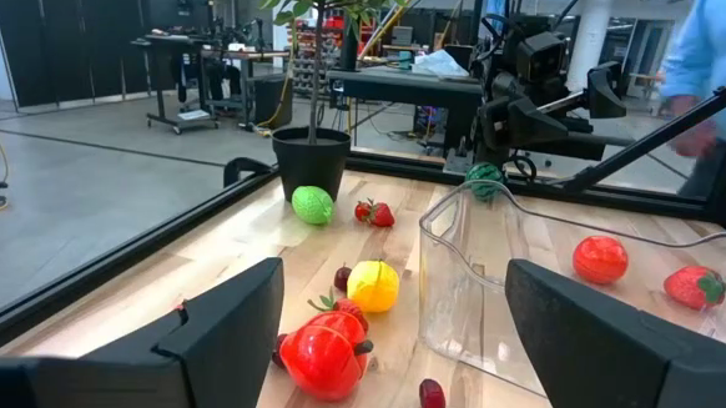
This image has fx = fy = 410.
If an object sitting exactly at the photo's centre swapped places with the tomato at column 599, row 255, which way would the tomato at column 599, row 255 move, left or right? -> left
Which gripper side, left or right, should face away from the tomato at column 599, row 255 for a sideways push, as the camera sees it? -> left
